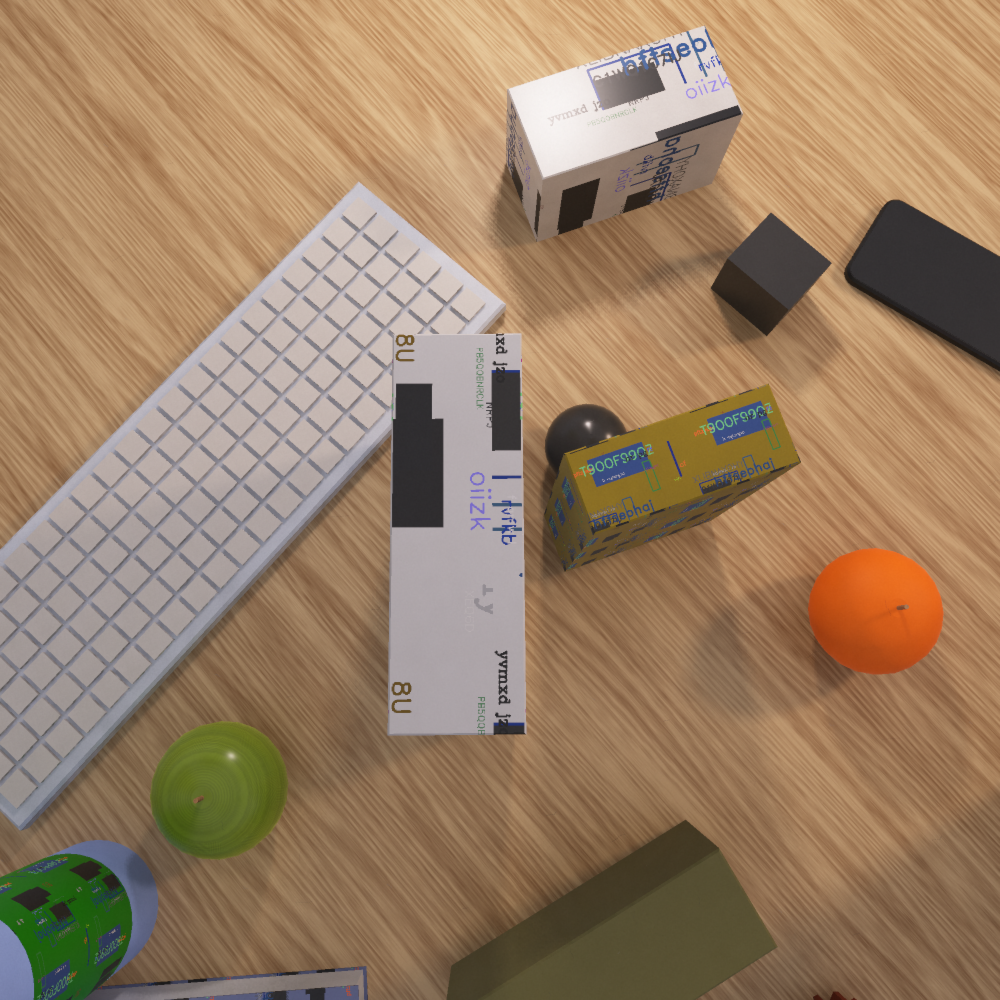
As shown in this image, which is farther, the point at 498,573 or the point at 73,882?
the point at 73,882

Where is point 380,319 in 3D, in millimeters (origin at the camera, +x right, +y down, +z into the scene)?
(-77, -116, 594)

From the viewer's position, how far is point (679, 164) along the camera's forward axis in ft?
1.913

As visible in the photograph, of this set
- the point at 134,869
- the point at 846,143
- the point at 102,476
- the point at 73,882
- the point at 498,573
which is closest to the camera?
the point at 498,573

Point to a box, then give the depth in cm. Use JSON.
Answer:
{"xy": [456, 536], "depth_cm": 39.3}

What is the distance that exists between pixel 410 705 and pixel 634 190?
1.236 ft

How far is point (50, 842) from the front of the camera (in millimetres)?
556

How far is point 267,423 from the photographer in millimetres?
586

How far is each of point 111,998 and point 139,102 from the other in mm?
568

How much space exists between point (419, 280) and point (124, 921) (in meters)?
0.412

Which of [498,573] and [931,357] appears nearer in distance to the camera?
[498,573]

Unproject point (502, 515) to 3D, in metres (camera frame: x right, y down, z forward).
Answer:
(0.001, 0.007, 0.395)

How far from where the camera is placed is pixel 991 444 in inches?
23.60

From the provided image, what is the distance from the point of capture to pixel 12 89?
0.639m

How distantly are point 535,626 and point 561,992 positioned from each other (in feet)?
0.667

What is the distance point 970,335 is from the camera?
60.3 centimetres

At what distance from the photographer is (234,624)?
57.8 centimetres

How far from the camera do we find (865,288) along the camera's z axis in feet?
2.002
